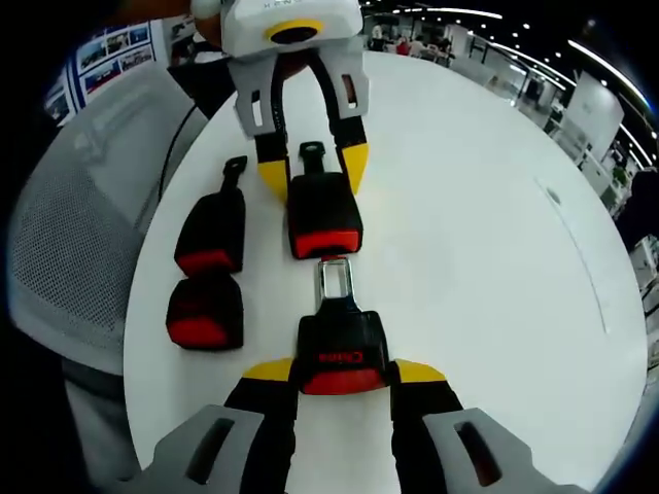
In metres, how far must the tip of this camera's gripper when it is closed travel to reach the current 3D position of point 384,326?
0.039

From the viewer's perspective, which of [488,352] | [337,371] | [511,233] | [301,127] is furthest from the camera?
[301,127]

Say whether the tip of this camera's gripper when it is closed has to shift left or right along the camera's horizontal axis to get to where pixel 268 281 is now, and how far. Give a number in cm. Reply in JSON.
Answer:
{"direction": "left", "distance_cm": 5.6}

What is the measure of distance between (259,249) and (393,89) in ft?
1.713

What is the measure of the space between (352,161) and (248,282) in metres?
0.130

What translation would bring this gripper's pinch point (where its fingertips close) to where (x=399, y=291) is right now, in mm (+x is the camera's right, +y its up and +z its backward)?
(44, 33, -36)

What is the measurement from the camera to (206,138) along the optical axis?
28.0 centimetres

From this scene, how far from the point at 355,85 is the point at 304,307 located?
6.82 inches

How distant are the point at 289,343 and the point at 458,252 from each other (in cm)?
16.5

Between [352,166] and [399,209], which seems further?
[399,209]

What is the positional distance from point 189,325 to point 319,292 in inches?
3.72

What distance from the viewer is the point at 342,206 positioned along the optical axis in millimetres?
163

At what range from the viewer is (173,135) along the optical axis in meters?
0.259

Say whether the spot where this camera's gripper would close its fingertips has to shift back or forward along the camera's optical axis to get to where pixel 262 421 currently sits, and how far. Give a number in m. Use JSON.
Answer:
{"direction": "back", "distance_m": 0.073}

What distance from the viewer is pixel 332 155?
24.3cm

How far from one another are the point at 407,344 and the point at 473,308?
69mm

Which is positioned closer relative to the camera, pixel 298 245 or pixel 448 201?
pixel 298 245

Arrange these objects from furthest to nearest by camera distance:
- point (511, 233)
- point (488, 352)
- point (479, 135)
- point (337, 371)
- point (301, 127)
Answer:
point (479, 135) → point (301, 127) → point (511, 233) → point (488, 352) → point (337, 371)

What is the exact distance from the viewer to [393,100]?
0.368 m

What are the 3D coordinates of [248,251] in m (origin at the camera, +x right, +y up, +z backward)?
(-0.074, 0.003, -0.174)

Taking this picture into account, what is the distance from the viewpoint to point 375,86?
0.414 metres

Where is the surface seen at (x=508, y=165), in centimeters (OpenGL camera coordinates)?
(31.7, 16.6, -28.4)

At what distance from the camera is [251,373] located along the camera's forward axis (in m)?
0.083

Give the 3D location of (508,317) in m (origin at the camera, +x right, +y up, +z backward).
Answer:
(0.158, -0.058, -0.149)

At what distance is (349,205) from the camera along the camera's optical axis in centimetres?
16.4

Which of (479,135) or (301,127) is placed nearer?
(301,127)

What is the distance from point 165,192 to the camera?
21.2 centimetres
